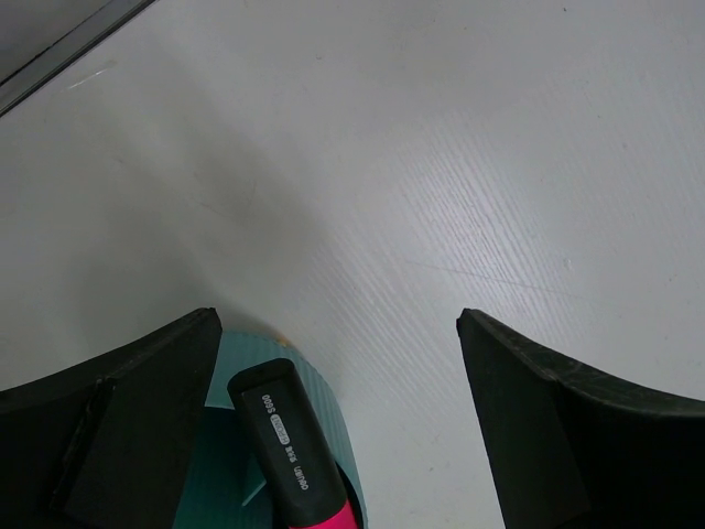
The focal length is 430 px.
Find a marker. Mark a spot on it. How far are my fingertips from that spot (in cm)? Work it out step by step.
Where the fingertips would meet: pixel (338, 317), depth ≈ 14.9 cm
Marker: pixel (275, 412), depth ≈ 14.8 cm
Forward = object depth − fingertip depth = 14.8 − 14.9 = -0.1 cm
Right of the fingertips ≈ -2.1 cm
Down from the fingertips ≈ 3.2 cm
Straight-line distance = √(forward² + right² + down²) = √((-0.1)² + (-2.1)² + 3.2²) = 3.8 cm
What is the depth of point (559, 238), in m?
0.269
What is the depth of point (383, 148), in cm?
23.9
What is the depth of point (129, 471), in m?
0.090
